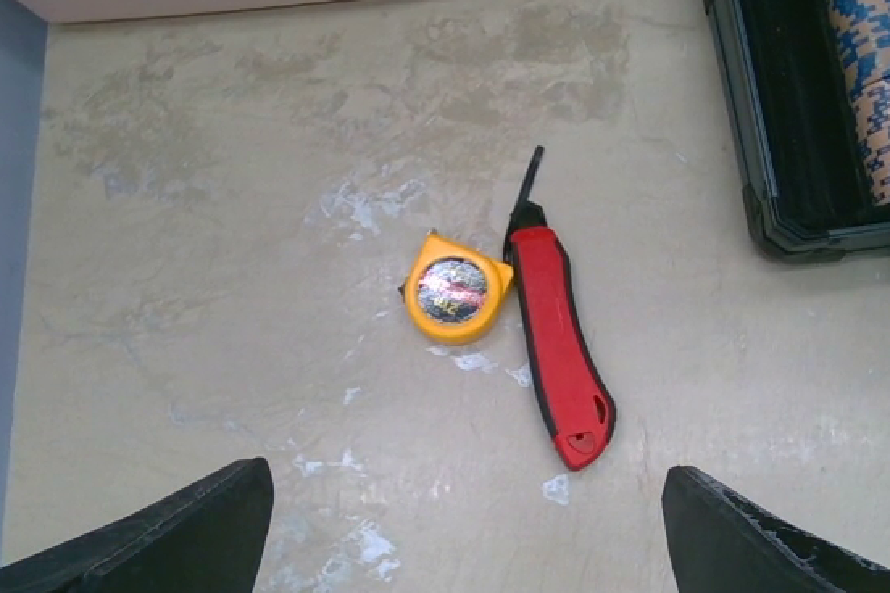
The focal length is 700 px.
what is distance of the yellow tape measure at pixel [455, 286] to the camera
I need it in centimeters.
Its depth is about 40.2 cm.
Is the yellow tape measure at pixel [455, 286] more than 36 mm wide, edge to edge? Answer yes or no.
yes
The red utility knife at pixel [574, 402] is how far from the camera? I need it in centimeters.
Around 38.6 cm.
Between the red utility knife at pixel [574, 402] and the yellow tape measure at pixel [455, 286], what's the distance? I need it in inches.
Close to 3.8 in.
